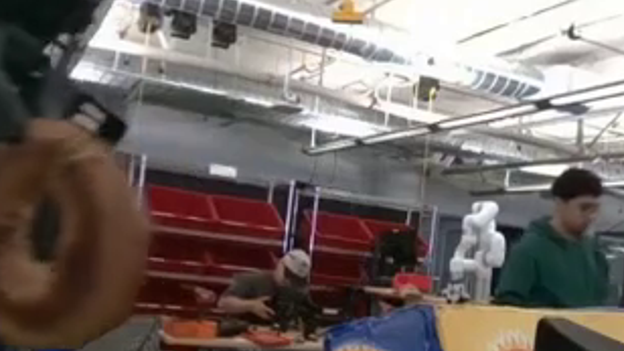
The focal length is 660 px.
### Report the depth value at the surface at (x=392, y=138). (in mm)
5185 millimeters

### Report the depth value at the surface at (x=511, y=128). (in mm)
5197 millimeters

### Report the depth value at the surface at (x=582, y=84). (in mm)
4672 millimeters

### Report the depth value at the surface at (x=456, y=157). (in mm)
5242 millimeters

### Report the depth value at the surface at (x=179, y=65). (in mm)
4757 millimeters

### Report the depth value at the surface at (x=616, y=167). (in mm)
5031 millimeters

